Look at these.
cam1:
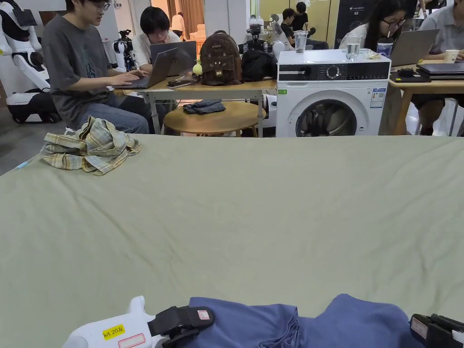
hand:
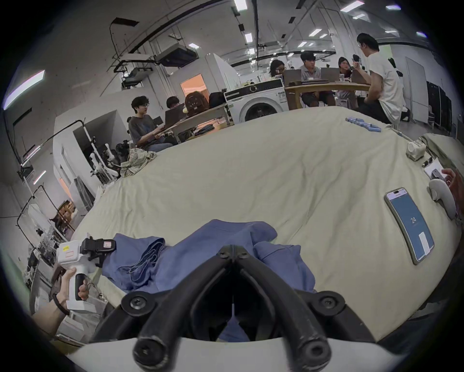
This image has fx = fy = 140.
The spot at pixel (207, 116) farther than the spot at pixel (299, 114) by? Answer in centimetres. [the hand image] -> approximately 67.2 centimetres
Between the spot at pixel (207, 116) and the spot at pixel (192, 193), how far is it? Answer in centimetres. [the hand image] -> approximately 128.2 centimetres
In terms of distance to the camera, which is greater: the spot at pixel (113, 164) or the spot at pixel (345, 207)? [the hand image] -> the spot at pixel (113, 164)
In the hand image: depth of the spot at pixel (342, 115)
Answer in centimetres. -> approximately 53.2 centimetres
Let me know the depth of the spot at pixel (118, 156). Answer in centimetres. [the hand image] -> approximately 364.5 centimetres
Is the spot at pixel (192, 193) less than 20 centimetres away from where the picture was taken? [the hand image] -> no
